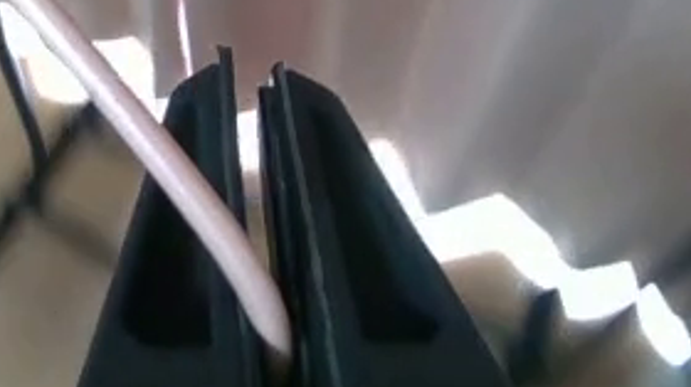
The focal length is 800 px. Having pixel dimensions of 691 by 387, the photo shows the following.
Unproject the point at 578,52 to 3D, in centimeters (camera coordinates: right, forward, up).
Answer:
(24.8, 93.0, 15.5)

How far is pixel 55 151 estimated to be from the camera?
3.886ft

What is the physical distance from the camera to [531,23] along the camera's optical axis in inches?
35.97

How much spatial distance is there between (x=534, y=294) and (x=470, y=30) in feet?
1.312

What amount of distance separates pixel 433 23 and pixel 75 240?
59.0 cm

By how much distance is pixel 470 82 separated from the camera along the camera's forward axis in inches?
41.30

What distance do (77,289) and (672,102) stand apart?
78.6 cm

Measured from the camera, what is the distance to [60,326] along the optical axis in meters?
1.087

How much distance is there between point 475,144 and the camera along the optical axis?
115.1 cm

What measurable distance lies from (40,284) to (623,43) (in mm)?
802

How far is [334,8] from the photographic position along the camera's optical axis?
3.196 ft

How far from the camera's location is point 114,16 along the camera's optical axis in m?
1.083

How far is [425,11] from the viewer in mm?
932

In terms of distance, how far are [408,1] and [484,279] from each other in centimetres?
44.7

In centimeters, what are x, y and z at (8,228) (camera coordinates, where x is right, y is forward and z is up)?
(-49.6, 113.1, -5.4)

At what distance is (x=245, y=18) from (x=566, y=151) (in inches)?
17.44

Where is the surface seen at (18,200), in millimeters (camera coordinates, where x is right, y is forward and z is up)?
(-488, 1146, -14)

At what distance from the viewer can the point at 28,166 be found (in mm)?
1169
